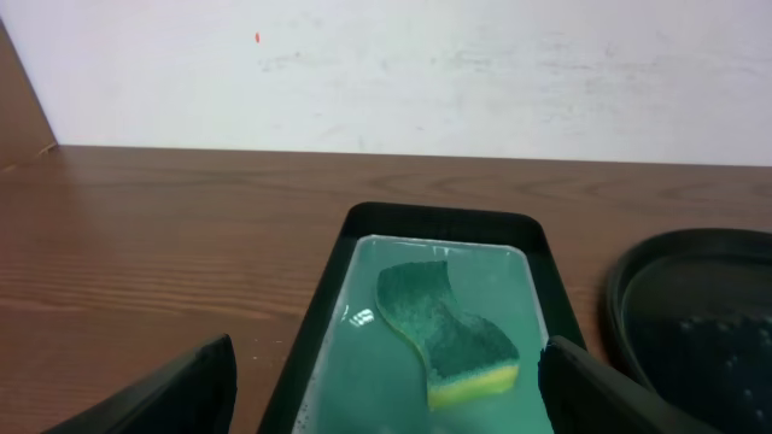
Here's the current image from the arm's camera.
Operator: Say whether the black tray near <376, 218> is less than 7 inches from the pincer tips. Reply YES or NO.
Robot: NO.
Operator: How much left-right adjustment before the fingers are lined up with the dark green sponge near <467, 351>?
Robot: Right 2.0 inches.
Operator: What's the approach distance from the fingertips to the dark green sponge near <467, 351>?
Robot: 4.7 inches.
